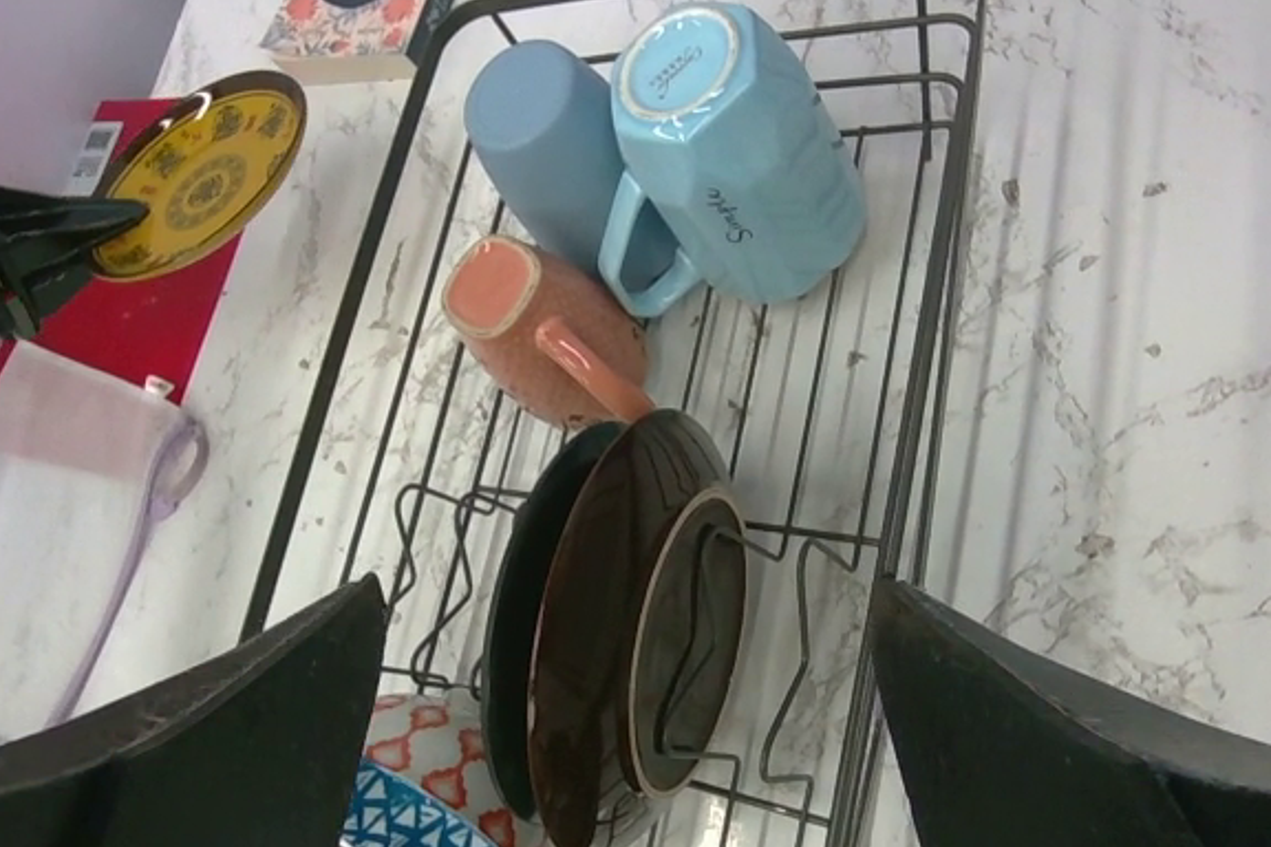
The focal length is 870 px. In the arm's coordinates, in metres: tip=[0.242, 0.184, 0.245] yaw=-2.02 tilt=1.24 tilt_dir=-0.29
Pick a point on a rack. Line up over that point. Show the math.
Rack: pixel (819, 391)
Going straight down, the gripper lands at: (880, 706)
Error right in the picture ≈ -0.013 m
Error up in the picture ≈ 0.140 m
Picture right, in the arm's axes = (cos(yaw), sin(yaw)) = (cos(-2.02), sin(-2.02)) = (-0.434, -0.901)
Picture up, in the arm's axes = (-sin(yaw), cos(yaw)) = (0.901, -0.434)
Move = error right × picture right + error up × picture up = -0.013 × (-0.434, -0.901) + 0.140 × (0.901, -0.434) = (0.132, -0.049) m
New position = tip + move = (0.242, 0.184) + (0.132, -0.049) = (0.374, 0.135) m
Length of the move = √(0.132² + (-0.049)²) = 0.141 m
Lined up before moving (within 0.02 m)? 0.141 ≥ 0.02, so no
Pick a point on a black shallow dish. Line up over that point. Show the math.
Black shallow dish: pixel (539, 523)
Going straight down, the gripper lands at: (880, 706)
Error right in the picture ≈ -0.075 m
Error up in the picture ≈ 0.049 m
Picture right, in the arm's axes = (cos(yaw), sin(yaw)) = (cos(-2.02), sin(-2.02)) = (-0.434, -0.901)
Picture up, in the arm's axes = (-sin(yaw), cos(yaw)) = (0.901, -0.434)
Move = error right × picture right + error up × picture up = -0.075 × (-0.434, -0.901) + 0.049 × (0.901, -0.434) = (0.077, 0.046) m
New position = tip + move = (0.242, 0.184) + (0.077, 0.046) = (0.319, 0.230) m
Length of the move = √(0.077² + 0.046²) = 0.090 m
Lined up before moving (within 0.02 m)? 0.090 ≥ 0.02, so no
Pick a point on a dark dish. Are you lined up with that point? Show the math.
Dark dish: pixel (663, 468)
Going straight down, the gripper lands at: (880, 706)
Error right in the picture ≈ -0.039 m
Error up in the picture ≈ 0.068 m
Picture right, in the arm's axes = (cos(yaw), sin(yaw)) = (cos(-2.02), sin(-2.02)) = (-0.434, -0.901)
Picture up, in the arm's axes = (-sin(yaw), cos(yaw)) = (0.901, -0.434)
Move = error right × picture right + error up × picture up = -0.039 × (-0.434, -0.901) + 0.068 × (0.901, -0.434) = (0.078, 0.006) m
New position = tip + move = (0.242, 0.184) + (0.078, 0.006) = (0.320, 0.190) m
Length of the move = √(0.078² + 0.006²) = 0.078 m
Lined up (within 0.02 m)? 0.078 ≥ 0.02, so no
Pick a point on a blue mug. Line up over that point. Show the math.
Blue mug: pixel (724, 129)
Going straight down, the gripper lands at: (880, 706)
Error right in the picture ≈ -0.009 m
Error up in the picture ≈ 0.185 m
Picture right, in the arm's axes = (cos(yaw), sin(yaw)) = (cos(-2.02), sin(-2.02)) = (-0.434, -0.901)
Picture up, in the arm's axes = (-sin(yaw), cos(yaw)) = (0.901, -0.434)
Move = error right × picture right + error up × picture up = -0.009 × (-0.434, -0.901) + 0.185 × (0.901, -0.434) = (0.171, -0.072) m
New position = tip + move = (0.242, 0.184) + (0.171, -0.072) = (0.413, 0.112) m
Length of the move = √(0.171² + (-0.072)²) = 0.186 m
Lined up before moving (within 0.02 m)? 0.186 ≥ 0.02, so no
